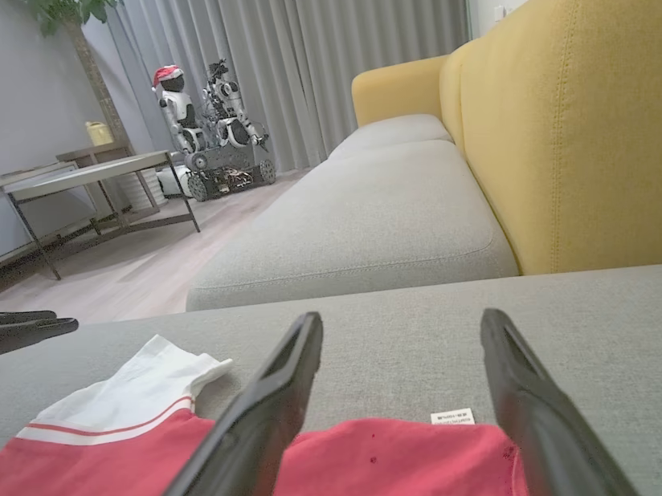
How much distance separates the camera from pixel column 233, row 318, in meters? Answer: 0.458 m
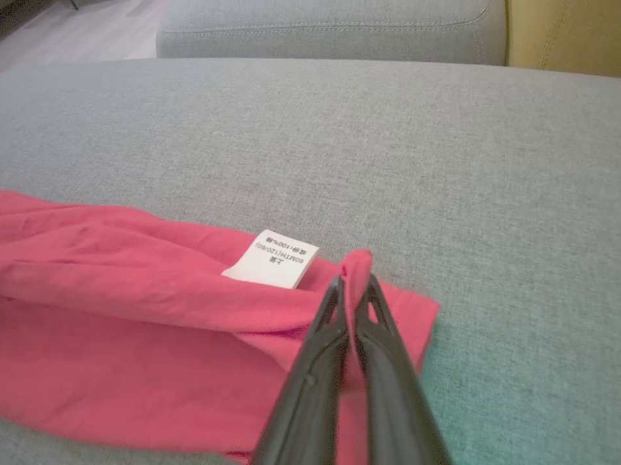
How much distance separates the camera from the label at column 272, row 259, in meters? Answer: 0.129 m
